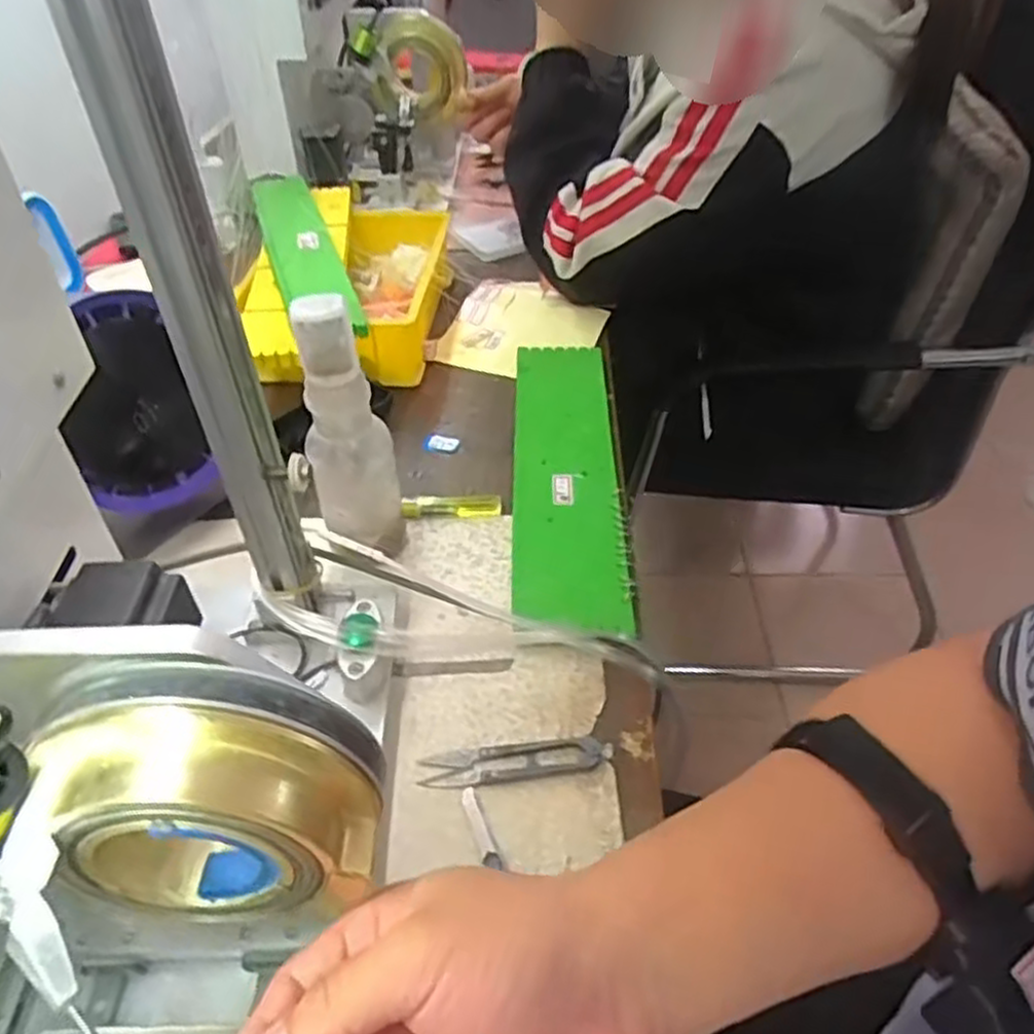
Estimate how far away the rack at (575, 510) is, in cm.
61.9
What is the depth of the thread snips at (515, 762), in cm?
44.3
